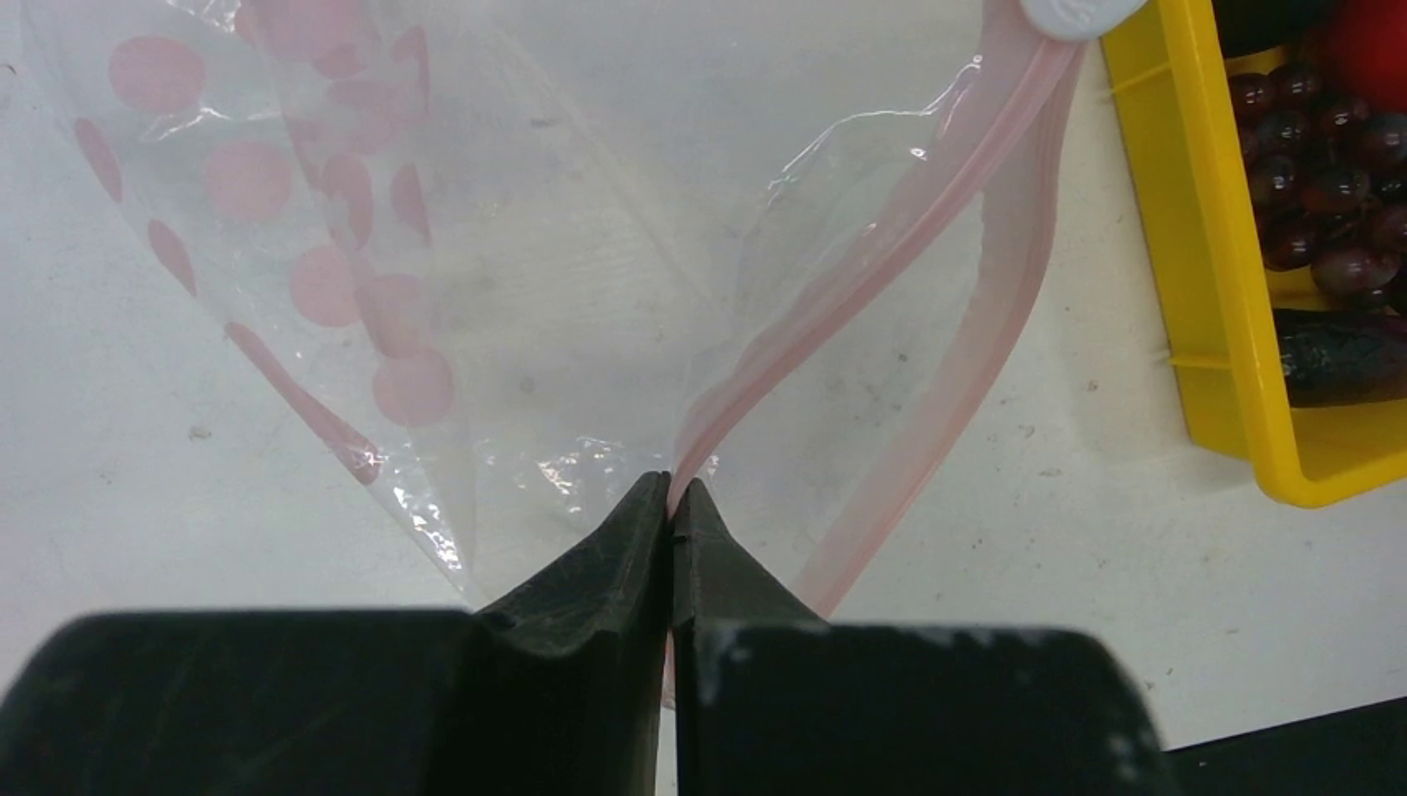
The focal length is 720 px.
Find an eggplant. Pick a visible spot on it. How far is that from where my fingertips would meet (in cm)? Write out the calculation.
Where the fingertips would meet: at (674, 488), depth ≈ 14.9 cm
Eggplant: at (1341, 347), depth ≈ 29.8 cm
Forward = object depth − fingertip depth = 29.8 − 14.9 = 14.9 cm
Right of the fingertips ≈ 27.5 cm
Down from the fingertips ≈ -4.2 cm
Straight-line distance = √(forward² + right² + down²) = √(14.9² + 27.5² + (-4.2)²) = 31.6 cm
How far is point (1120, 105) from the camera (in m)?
0.313
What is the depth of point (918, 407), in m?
0.327
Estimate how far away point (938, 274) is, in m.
0.321
